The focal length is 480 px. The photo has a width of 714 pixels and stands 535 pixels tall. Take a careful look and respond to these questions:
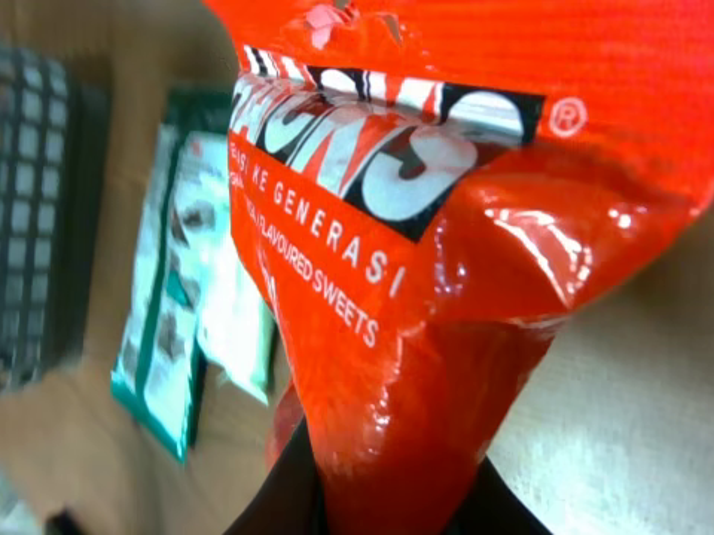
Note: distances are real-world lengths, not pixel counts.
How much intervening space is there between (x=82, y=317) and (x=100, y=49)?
0.302 m

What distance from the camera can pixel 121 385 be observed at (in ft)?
1.500

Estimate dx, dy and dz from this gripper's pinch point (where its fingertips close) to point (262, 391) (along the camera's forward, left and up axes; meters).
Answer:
(0.238, 0.067, -0.051)

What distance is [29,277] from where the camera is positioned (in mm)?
489

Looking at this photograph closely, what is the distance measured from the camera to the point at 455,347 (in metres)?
0.064

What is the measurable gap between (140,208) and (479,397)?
0.467m

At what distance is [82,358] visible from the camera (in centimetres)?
55.3

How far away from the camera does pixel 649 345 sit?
0.187 m

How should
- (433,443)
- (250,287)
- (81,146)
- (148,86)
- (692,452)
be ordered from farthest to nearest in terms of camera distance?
(81,146) → (148,86) → (250,287) → (692,452) → (433,443)

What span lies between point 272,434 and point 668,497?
23.0 centimetres

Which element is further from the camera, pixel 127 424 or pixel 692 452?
pixel 127 424

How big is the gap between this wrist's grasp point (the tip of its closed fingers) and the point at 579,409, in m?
0.145

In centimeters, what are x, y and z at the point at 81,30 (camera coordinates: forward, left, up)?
(58.9, 33.5, 28.8)

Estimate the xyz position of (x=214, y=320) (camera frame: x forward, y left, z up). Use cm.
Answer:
(34.2, 10.0, -3.7)

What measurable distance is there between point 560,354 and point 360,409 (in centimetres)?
16.8

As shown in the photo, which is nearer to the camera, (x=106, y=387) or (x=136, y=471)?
(x=136, y=471)

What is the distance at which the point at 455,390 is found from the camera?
63mm

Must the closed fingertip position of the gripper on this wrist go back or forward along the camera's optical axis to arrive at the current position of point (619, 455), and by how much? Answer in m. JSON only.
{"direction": "forward", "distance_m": 0.098}

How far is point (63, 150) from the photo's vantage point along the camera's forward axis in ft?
1.619

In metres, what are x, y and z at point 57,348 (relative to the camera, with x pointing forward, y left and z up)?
(0.530, 0.325, -0.088)

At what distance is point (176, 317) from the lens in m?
0.385

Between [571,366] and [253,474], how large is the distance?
0.242 metres

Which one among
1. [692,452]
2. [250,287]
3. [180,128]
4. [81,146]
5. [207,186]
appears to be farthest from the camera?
[81,146]

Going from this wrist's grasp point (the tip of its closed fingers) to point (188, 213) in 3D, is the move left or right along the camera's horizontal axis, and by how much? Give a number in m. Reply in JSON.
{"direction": "left", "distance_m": 0.132}

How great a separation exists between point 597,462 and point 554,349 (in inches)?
1.93

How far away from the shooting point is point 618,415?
0.193m

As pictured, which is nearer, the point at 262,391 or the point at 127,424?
the point at 262,391
